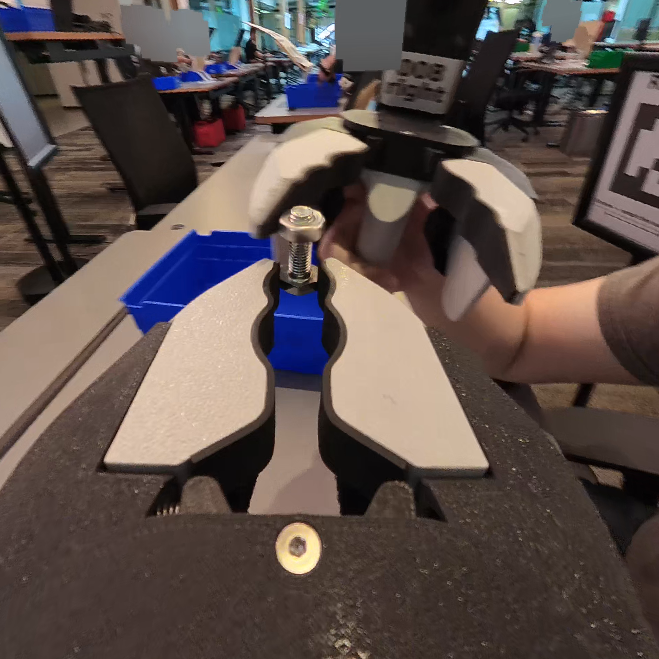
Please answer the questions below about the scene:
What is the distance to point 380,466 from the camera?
0.070 meters

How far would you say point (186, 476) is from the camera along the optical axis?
0.064 m

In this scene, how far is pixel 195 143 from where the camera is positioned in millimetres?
4286

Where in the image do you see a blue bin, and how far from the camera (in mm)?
(194, 275), 610 mm

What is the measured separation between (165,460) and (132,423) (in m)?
0.011

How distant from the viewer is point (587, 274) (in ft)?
6.587

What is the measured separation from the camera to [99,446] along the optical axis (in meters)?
0.065

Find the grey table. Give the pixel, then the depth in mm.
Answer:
[49, 347], 521 mm

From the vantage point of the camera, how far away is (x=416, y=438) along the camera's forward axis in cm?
7.3

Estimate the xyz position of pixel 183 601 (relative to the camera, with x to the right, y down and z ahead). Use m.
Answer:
(-0.018, 0.032, 0.047)

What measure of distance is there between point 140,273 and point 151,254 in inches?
2.90

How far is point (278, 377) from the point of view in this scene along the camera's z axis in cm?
48.4

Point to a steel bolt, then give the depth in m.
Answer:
(299, 248), 0.118 m

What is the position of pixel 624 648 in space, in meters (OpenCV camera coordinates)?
(0.035, 0.037, 0.053)

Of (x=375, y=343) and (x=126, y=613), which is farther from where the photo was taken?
(x=375, y=343)

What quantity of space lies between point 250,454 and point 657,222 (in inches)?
32.94

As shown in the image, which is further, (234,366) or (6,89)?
(6,89)

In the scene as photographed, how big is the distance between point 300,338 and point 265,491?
159mm

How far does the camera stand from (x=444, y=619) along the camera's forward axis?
0.161 ft

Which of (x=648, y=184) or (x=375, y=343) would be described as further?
(x=648, y=184)
